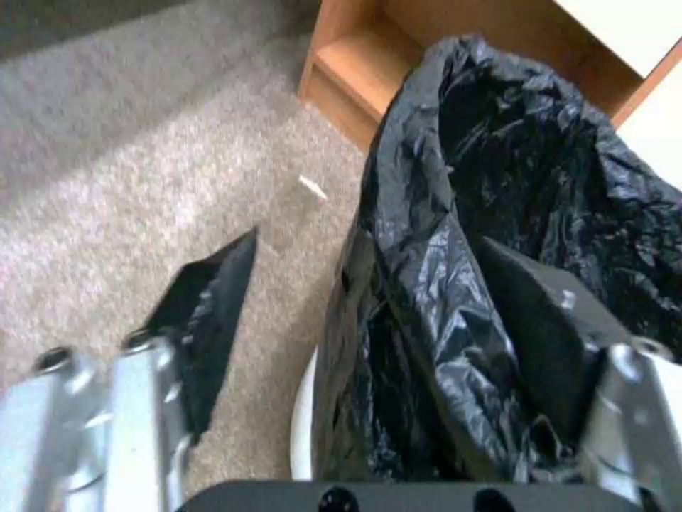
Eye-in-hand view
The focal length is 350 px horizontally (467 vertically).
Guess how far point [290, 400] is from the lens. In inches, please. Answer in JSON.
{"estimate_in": 13.9}
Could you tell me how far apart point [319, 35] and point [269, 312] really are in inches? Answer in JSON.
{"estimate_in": 13.2}
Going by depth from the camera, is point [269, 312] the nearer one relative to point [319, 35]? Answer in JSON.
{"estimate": true}
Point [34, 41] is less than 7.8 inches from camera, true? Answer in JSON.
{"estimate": false}
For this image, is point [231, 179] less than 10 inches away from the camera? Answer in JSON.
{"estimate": false}
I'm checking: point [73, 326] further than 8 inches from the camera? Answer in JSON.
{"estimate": true}
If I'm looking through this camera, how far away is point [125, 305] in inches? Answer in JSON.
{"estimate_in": 12.9}
